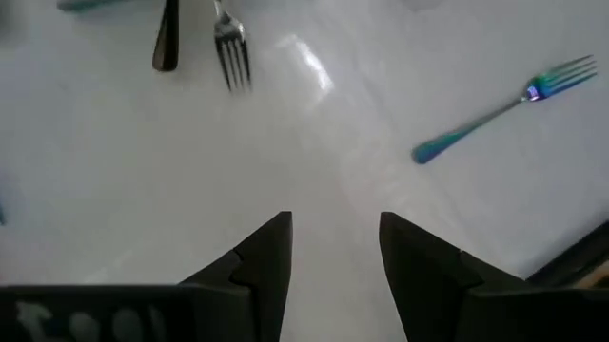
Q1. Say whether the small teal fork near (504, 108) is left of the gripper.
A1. No

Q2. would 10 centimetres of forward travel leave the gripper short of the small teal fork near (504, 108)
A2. Yes

